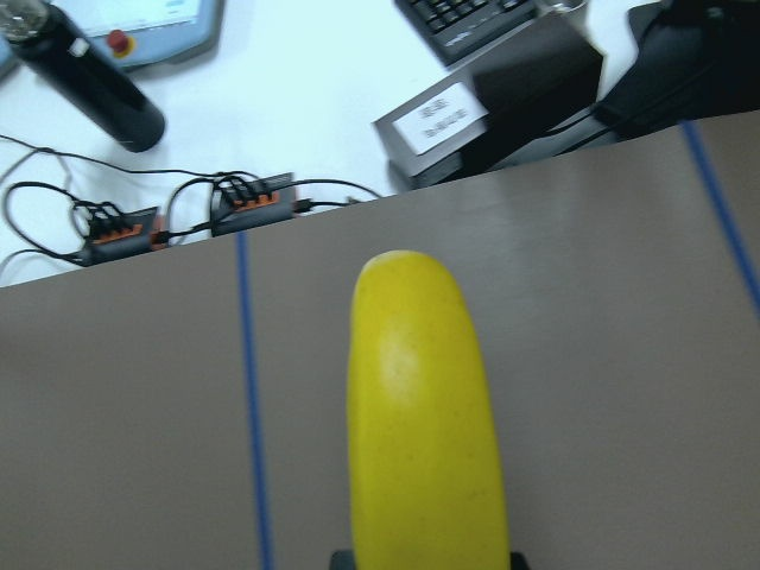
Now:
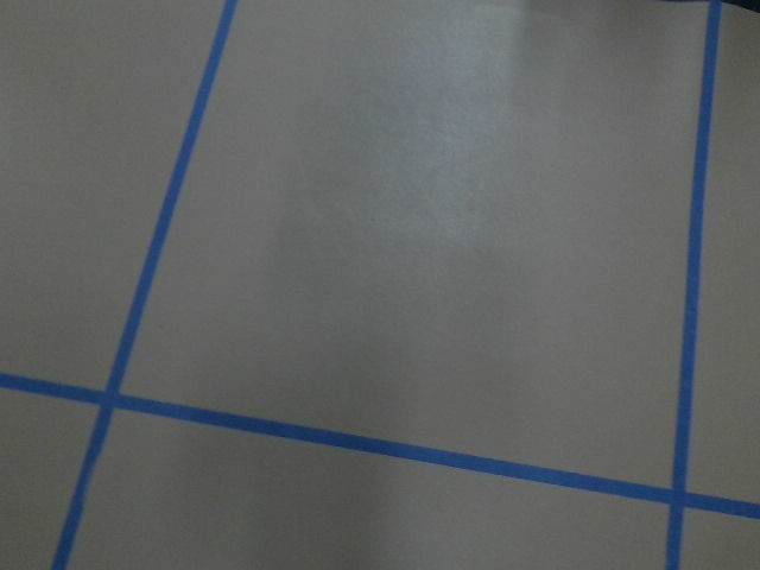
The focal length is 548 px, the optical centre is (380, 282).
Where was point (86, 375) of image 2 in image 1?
out of view
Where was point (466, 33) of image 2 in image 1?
[461, 273]
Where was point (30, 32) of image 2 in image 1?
[87, 422]
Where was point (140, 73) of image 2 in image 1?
[187, 426]
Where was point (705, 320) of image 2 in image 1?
out of view
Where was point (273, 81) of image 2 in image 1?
[304, 389]
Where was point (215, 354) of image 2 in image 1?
out of view
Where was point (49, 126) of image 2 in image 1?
[124, 508]
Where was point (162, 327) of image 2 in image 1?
out of view
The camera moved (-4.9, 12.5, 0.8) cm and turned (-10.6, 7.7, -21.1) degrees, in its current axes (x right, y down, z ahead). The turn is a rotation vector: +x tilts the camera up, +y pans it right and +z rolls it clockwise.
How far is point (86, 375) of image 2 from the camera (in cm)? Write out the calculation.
Same point in image 1: out of view, so can't triangulate
Depth ≈ 38.1 cm
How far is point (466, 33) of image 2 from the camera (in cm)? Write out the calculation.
Same point in image 1: (461, 273)
Lens distortion: small
Corrected for the turn = (461, 273) rotated by (10.6, -7.7, 21.1) degrees = (405, 190)
Parallax in y = 190 − 33 = 157 px
Pixels from centre = 190 − 282 = -92 px
Depth = (focal length × move down − pixels from centre × move ahead) ÷ parallax = (548 × 12.5 − (-92) × 0.8) ÷ 157 = (6850 − (-73.6)) ÷ 157 = 6923.6 ÷ 157 = 44.1 cm
